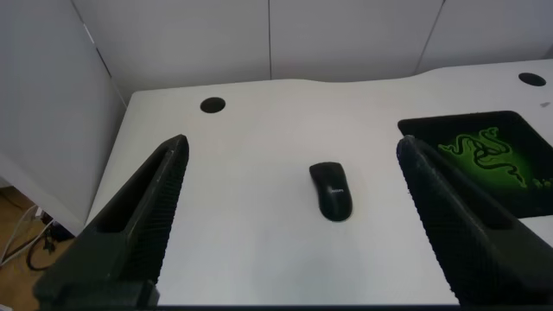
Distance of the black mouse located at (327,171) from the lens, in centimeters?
~47.7 centimeters.
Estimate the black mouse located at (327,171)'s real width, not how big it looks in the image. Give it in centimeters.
~4.9 centimeters.
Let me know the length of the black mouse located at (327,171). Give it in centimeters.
~10.3 centimeters.
